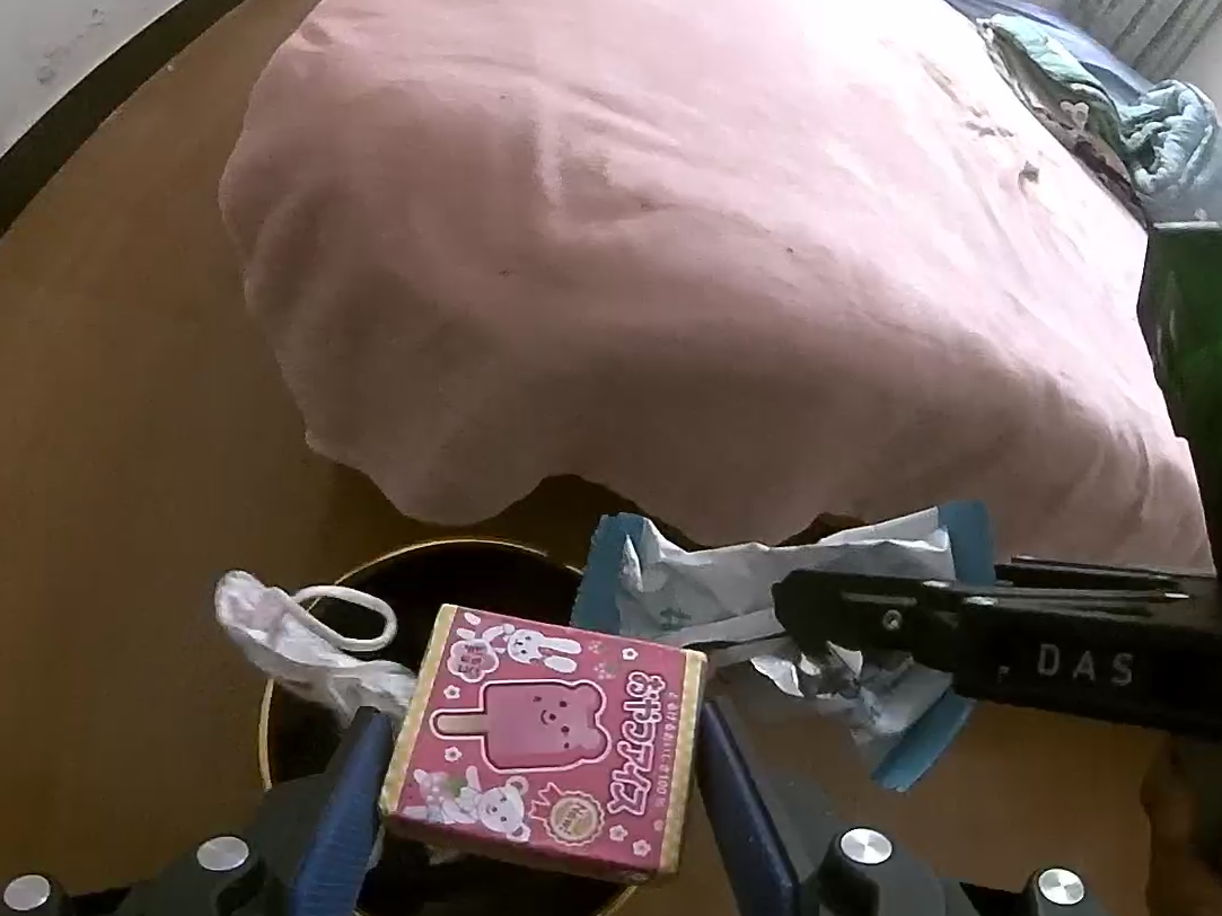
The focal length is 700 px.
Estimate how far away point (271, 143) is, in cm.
30.6
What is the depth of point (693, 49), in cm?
44.1
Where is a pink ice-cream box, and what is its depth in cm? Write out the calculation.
Location: (544, 741)
Edges: (406, 719), (689, 772)
Size in pixels = sqrt((689 - 406)**2 + (772 - 719)**2) = 288 px
Physical size ~ 4.9 cm
Distance from the camera = focal length * physical size / size in pixels = 700 * 4.9 / 288 = 11.9 cm
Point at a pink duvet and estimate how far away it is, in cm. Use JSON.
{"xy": [625, 182], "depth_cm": 31.9}
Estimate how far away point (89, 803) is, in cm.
46.7
